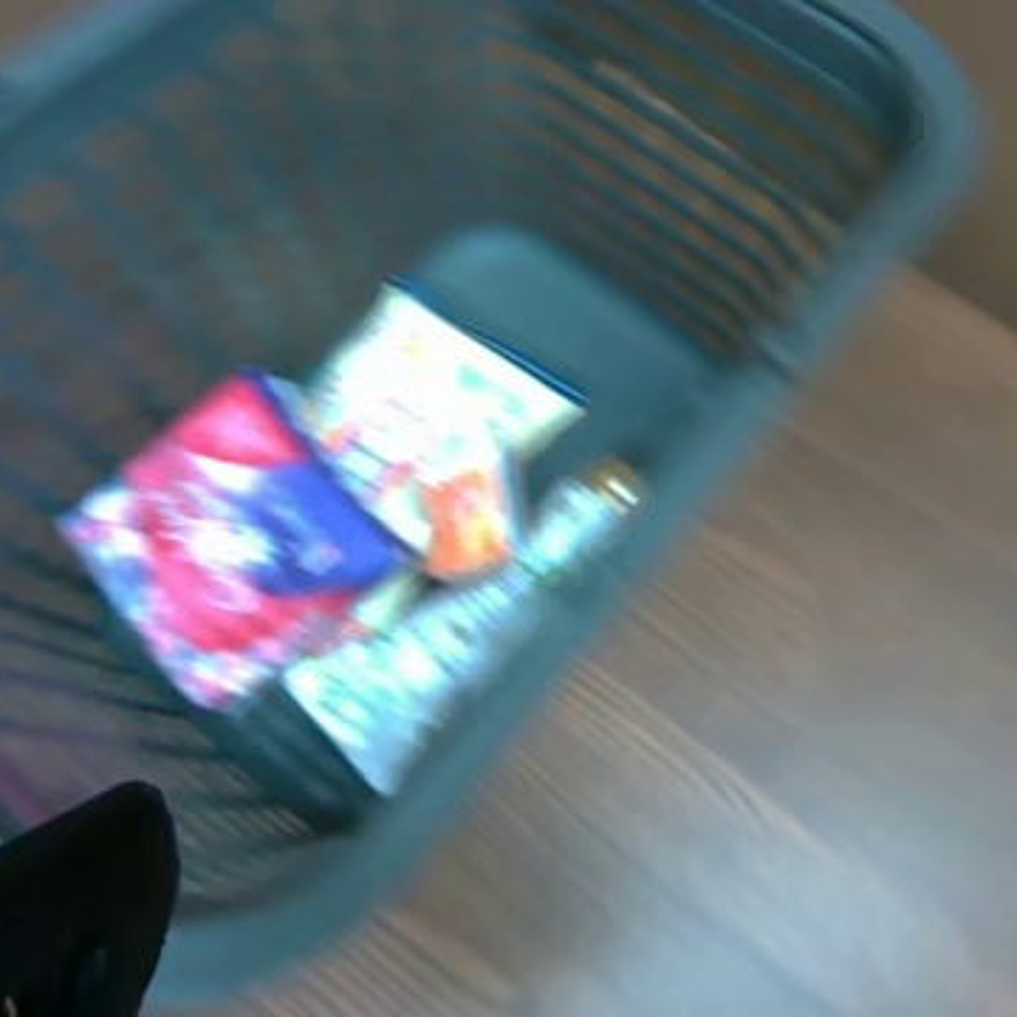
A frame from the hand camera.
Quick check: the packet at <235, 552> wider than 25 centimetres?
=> No
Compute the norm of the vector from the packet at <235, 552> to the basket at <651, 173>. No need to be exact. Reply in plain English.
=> It comes to 30 centimetres.
